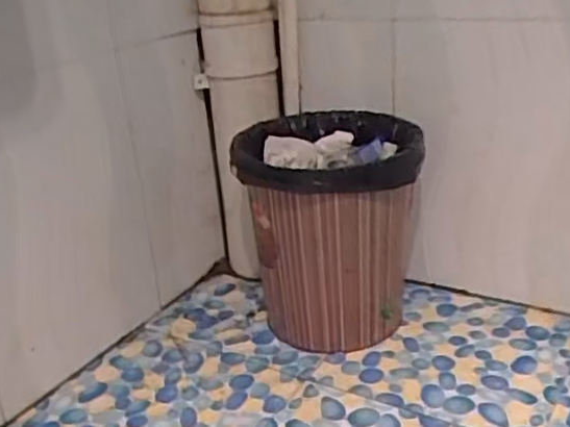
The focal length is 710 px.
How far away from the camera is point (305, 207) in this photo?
2.916 ft

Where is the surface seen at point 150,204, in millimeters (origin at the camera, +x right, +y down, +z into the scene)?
(-213, -14, 1121)

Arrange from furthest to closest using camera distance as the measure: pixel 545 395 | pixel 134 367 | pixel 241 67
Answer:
1. pixel 241 67
2. pixel 134 367
3. pixel 545 395

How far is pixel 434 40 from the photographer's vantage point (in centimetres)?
102.7

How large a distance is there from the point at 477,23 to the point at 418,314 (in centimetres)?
43.4

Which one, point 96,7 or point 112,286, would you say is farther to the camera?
point 112,286

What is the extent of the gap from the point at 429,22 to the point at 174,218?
50.4 centimetres

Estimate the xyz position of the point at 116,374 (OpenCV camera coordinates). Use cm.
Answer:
(-23.6, 22.5, 98.7)

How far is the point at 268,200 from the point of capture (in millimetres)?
905

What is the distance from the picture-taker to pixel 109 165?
40.73 inches

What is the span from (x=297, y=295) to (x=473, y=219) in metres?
0.32

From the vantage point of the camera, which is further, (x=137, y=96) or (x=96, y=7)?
(x=137, y=96)

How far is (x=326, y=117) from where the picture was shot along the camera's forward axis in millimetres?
1072

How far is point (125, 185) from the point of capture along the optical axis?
1.06 metres

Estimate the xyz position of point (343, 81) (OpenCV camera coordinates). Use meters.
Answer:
(0.093, -0.210, 1.123)

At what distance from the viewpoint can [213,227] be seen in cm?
123.1

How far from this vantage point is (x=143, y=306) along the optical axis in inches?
43.65

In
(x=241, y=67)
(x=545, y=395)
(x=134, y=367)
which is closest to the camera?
(x=545, y=395)

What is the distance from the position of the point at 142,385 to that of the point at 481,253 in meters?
0.55

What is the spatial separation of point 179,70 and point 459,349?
597 millimetres

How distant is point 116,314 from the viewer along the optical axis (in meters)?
1.07

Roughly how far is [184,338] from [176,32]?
46.9 cm

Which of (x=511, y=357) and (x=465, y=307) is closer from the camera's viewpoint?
(x=511, y=357)
